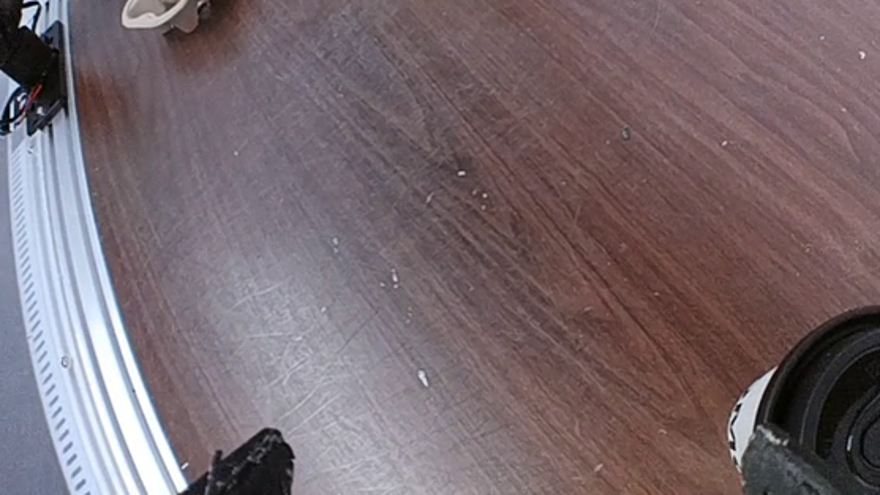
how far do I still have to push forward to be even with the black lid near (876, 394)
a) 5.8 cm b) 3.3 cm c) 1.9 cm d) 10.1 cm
b

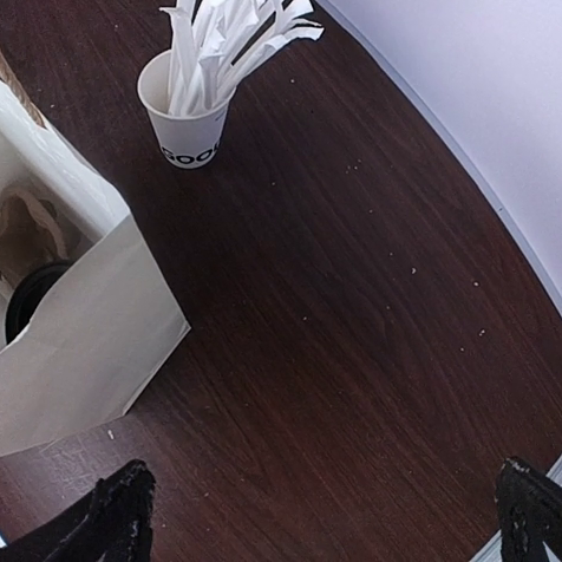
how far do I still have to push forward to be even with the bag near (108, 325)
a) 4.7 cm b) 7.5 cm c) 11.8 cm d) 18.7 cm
b

